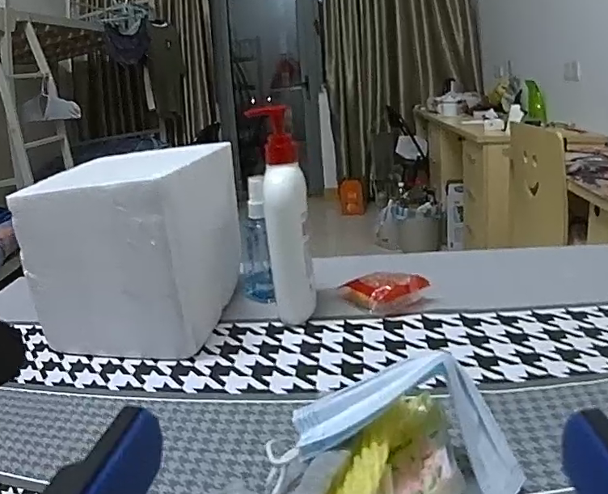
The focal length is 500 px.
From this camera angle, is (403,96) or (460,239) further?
(403,96)

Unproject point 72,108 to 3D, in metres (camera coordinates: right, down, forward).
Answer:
(-1.029, -0.609, 1.958)

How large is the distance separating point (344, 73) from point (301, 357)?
3.597 metres

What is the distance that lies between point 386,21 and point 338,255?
1.988 metres

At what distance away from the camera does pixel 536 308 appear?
44.0cm

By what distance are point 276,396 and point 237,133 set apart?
3915mm

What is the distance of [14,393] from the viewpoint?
381 mm

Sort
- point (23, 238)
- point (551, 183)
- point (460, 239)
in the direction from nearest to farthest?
point (23, 238) < point (551, 183) < point (460, 239)

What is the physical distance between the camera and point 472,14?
11.280 ft

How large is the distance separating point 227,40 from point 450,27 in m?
1.804

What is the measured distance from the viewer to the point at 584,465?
0.286ft

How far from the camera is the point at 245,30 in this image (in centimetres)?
383.7

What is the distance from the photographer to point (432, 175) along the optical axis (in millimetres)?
3004

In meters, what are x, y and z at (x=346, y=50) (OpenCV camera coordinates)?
(0.302, -1.530, 3.641)

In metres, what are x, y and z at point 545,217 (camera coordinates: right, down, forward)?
(0.592, -0.077, 1.121)

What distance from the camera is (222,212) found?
0.498 meters

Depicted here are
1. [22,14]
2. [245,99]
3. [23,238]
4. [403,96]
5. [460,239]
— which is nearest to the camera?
[23,238]

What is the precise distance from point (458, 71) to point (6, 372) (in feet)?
12.920

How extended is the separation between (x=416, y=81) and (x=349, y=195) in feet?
3.547

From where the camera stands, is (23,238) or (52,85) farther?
(52,85)

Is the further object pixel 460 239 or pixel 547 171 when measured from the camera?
pixel 460 239

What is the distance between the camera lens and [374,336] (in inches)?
16.78

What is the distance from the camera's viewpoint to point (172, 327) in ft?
1.334
